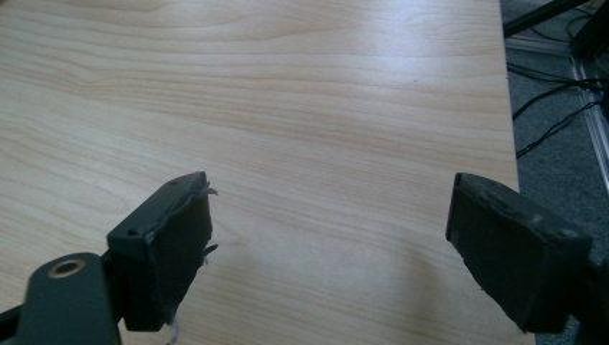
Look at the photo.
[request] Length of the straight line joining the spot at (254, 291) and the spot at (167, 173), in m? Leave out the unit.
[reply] 0.062
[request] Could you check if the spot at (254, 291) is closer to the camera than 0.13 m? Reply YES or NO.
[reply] YES.
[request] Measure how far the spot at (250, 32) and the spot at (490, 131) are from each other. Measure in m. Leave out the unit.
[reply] 0.136
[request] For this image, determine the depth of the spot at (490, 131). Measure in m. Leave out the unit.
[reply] 0.140
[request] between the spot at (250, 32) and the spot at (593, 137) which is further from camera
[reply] spot at (593, 137)
